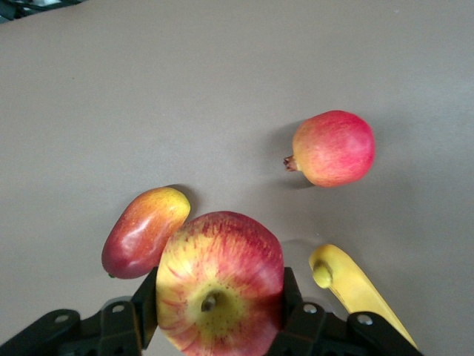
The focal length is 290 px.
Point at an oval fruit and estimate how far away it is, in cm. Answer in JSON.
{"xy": [142, 232], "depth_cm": 29.4}
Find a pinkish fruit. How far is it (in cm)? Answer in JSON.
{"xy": [333, 147], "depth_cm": 25.1}
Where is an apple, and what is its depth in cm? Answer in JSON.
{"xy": [220, 285], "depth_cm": 12.7}
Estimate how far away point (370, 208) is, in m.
0.323
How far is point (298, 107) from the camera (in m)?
0.320
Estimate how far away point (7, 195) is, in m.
0.365
